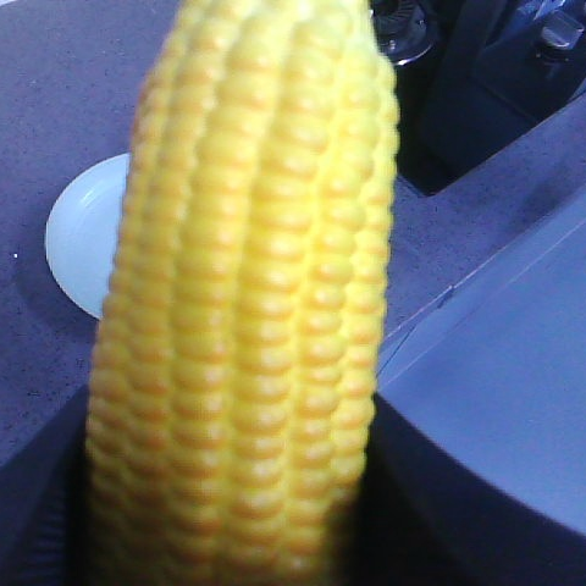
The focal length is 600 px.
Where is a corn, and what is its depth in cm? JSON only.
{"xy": [230, 409], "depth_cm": 8.3}
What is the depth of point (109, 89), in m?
0.674
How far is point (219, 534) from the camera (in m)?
0.084
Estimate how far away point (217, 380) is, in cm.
8.2
